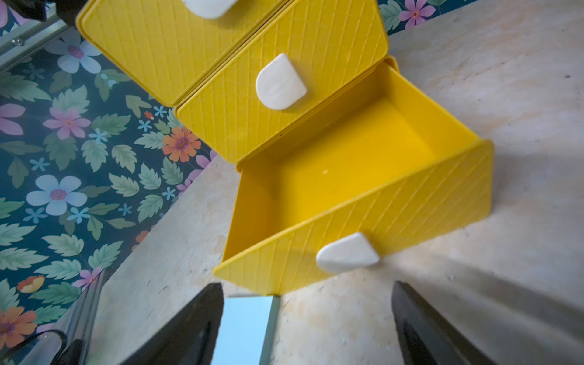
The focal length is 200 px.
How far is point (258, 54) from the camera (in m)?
0.160
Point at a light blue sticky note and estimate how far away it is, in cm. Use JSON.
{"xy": [250, 314], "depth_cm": 17.6}
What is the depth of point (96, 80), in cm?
47.5
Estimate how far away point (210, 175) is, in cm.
49.5
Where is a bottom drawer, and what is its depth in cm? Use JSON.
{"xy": [386, 141], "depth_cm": 21.5}
